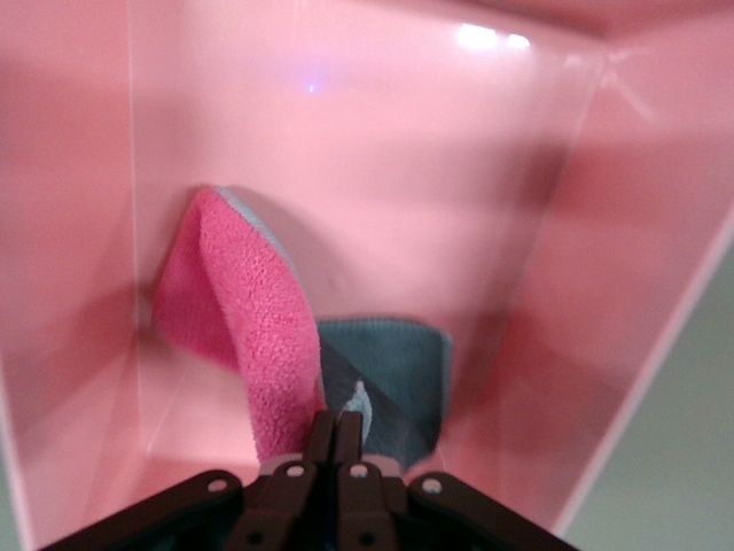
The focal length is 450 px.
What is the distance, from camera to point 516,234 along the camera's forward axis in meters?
0.256

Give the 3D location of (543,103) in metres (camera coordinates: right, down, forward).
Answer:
(0.088, -0.089, 0.225)

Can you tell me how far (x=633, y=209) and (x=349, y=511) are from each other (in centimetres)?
17.1

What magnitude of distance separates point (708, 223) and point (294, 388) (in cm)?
16.0

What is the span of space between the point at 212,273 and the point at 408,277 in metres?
0.112

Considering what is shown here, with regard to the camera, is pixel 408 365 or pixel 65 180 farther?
pixel 408 365

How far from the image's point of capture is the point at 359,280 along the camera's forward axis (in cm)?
25.8

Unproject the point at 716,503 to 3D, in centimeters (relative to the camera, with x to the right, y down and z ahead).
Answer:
(30.2, 19.7, 38.5)

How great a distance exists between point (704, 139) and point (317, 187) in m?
0.167

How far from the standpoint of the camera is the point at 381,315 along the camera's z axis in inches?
10.63

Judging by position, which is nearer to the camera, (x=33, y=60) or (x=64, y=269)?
(x=33, y=60)

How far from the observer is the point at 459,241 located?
25.4 centimetres

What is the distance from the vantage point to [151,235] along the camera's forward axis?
0.766 ft

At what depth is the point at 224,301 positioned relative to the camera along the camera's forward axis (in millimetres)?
188

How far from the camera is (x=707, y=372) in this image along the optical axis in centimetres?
31.8

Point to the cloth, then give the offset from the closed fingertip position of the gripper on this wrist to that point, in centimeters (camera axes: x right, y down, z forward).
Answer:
(258, 344), offset (-3.2, -3.4, 0.8)

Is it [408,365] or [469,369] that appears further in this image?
[469,369]

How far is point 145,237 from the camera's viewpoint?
233mm
